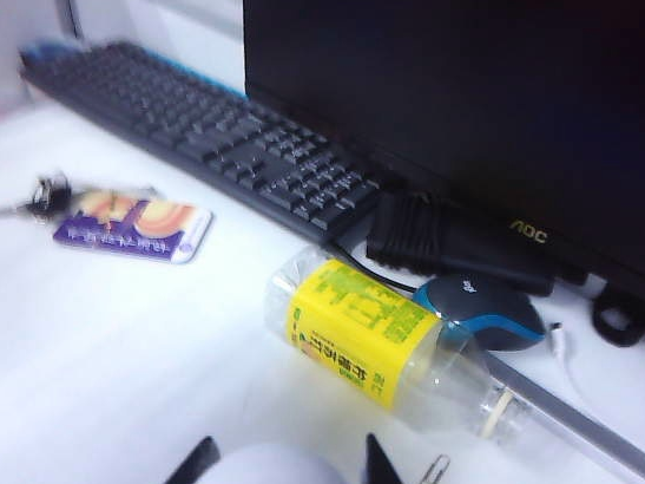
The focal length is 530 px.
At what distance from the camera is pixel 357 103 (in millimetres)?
390

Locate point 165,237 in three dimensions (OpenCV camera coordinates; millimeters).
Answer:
(-128, -3, 444)

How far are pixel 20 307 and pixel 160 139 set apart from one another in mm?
200

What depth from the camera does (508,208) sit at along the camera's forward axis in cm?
34.5

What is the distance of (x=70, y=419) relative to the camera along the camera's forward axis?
32.7 cm

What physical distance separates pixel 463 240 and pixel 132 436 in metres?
0.27

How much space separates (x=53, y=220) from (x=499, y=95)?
0.36 meters

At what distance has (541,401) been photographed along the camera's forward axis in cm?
34.1

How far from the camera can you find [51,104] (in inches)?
23.60

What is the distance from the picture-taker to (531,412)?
1.118ft

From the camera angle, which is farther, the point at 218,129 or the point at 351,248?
the point at 218,129

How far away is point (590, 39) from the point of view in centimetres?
26.8

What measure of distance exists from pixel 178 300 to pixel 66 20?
0.59 meters

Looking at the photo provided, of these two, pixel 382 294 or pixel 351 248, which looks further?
pixel 351 248

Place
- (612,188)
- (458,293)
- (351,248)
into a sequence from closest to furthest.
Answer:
(612,188)
(458,293)
(351,248)

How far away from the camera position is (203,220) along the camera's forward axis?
1.527 ft

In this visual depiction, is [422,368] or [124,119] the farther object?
[124,119]

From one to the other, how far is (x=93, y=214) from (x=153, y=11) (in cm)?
32.9

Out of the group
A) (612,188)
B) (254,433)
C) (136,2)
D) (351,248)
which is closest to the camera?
(612,188)

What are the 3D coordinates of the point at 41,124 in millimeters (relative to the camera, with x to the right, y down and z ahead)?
(-289, -121, 567)

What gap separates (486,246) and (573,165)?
12.2 centimetres

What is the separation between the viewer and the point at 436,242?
41.7 cm

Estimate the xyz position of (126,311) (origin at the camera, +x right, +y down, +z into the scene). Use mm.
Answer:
(-140, 49, 392)
